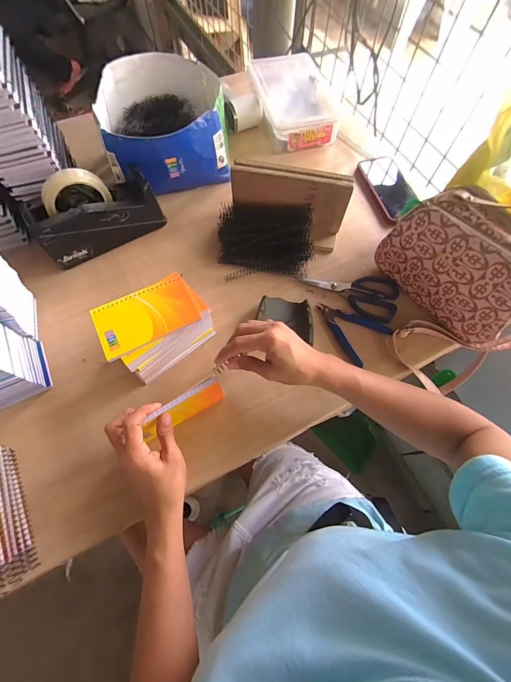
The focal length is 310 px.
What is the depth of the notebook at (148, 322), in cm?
42.7
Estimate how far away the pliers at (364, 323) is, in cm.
51.2
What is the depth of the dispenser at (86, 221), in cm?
53.1
